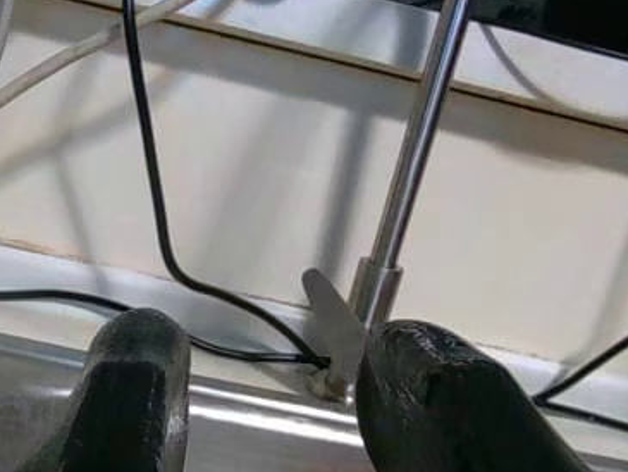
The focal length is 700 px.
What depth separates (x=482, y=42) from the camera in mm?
439

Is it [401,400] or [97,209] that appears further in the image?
[97,209]

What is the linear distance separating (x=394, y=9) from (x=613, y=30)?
190 millimetres

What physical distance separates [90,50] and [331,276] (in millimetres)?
224

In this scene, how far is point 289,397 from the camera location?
41.0 centimetres

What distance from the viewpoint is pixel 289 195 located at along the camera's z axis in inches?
18.66

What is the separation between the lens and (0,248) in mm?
450

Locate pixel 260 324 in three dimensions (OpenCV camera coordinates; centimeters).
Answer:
(-3.7, 6.2, 47.3)

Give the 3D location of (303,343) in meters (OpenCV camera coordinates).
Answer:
(-0.007, 0.072, 0.459)

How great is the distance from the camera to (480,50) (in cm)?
44.0

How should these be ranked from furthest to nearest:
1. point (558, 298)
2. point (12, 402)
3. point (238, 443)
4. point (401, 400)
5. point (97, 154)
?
point (558, 298), point (97, 154), point (238, 443), point (12, 402), point (401, 400)

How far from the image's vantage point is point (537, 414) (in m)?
0.074

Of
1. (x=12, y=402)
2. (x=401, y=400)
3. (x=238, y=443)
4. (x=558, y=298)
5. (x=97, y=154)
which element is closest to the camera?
(x=401, y=400)

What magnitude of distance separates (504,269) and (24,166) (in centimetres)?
34.3

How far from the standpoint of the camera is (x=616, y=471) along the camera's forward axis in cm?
44.0

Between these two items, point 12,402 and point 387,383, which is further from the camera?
point 12,402

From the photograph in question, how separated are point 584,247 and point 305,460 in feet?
0.841

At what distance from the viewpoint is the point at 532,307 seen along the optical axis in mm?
512

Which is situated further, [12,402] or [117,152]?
[117,152]

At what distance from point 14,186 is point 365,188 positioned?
241 mm

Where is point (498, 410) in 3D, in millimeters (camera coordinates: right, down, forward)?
(19, 18, 73)

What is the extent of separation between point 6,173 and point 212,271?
15.7 cm

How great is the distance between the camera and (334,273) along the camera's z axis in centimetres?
48.9
